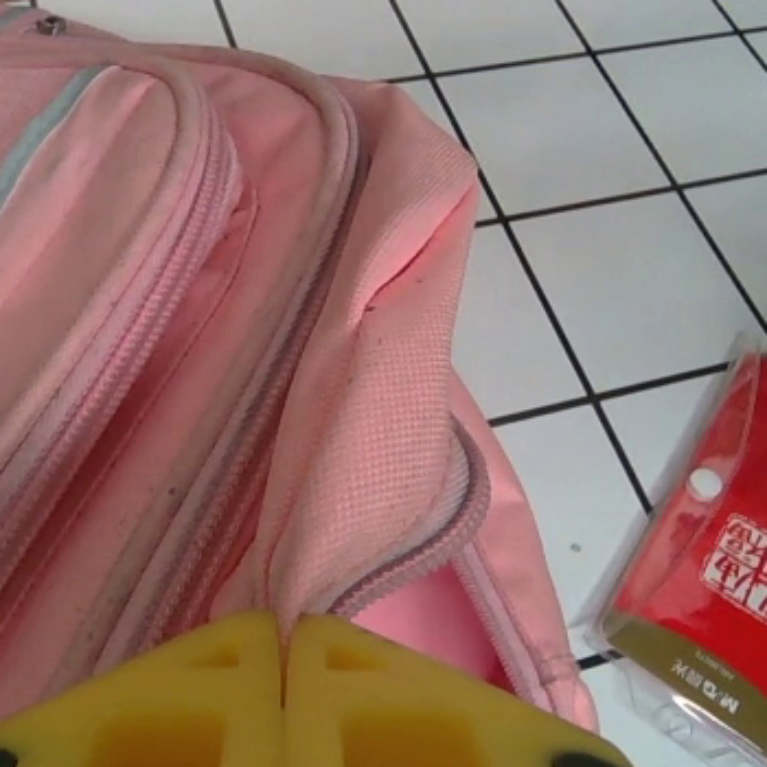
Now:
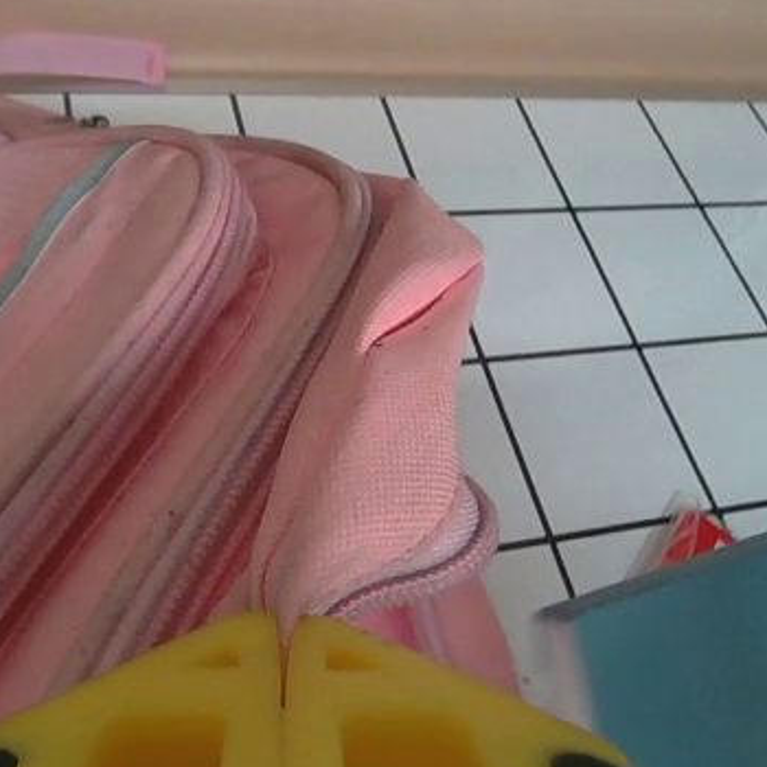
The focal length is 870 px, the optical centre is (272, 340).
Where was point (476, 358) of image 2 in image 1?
[496, 218]
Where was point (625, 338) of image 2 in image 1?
[663, 181]
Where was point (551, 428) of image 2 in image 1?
[585, 282]
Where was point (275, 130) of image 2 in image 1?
[258, 9]
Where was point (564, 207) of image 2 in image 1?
[583, 51]
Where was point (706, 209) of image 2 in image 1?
[747, 35]
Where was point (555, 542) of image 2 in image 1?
[598, 401]
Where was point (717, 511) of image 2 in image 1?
out of view
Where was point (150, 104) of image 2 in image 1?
out of view
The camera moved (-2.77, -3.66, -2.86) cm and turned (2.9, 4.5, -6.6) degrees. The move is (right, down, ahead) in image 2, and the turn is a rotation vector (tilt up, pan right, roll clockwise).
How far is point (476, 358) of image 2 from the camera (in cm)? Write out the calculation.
Match in image 1: (496, 218)
Lens distortion: small
With the camera's turn undone = (496, 218) rotated by (-2.9, -4.5, 6.6) degrees = (433, 286)
Shift in y = 286 - 358 = -72 px
Pixels from centre = 286 - 340 = -54 px
Depth = (focal length * move down - pixels from centre * move ahead) / shift = (870 * (-3.66) - (-54) * (-2.86)) / (-72) = (-3184.2 - 154.44) / (-72) = -3338.64 / (-72) = 46.4 cm
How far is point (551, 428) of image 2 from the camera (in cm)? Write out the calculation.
Match in image 1: (585, 282)
Lens distortion: small
With the camera's turn undone = (585, 282) rotated by (-2.9, -4.5, 6.6) degrees = (512, 358)
Shift in y = 358 - 428 = -70 px
Pixels from centre = 358 - 340 = 18 px
Depth = (focal length * move down - pixels from centre * move ahead) / shift = (870 * (-3.66) - 18 * (-2.86)) / (-70) = (-3184.2 - (-51.48)) / (-70) = -3132.72 / (-70) = 44.8 cm
